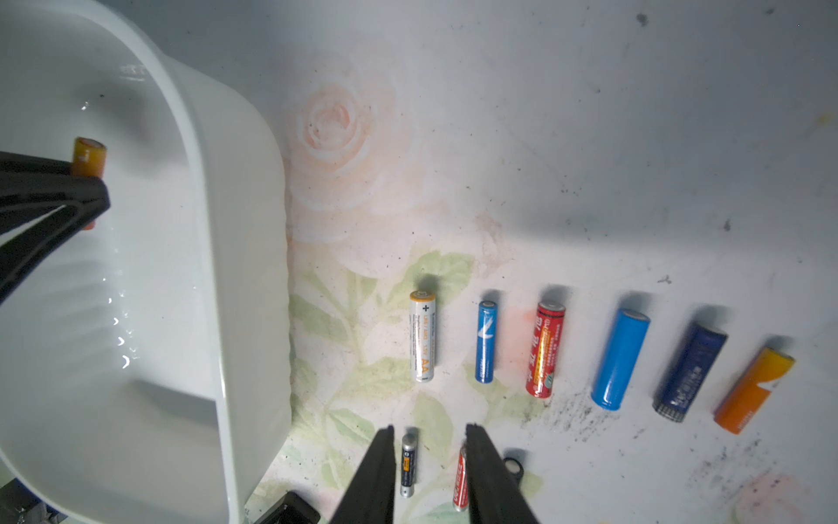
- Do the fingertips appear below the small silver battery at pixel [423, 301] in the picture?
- yes
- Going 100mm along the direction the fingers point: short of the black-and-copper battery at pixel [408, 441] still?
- no
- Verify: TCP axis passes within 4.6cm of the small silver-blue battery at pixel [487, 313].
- yes
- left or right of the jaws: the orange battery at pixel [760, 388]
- right
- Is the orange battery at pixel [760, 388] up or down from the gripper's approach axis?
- down
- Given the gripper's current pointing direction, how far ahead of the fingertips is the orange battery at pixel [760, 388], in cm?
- 4cm
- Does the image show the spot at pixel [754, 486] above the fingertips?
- no
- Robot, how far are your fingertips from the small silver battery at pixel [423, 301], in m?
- 0.07m
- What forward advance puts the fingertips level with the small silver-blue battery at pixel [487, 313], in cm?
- 7cm
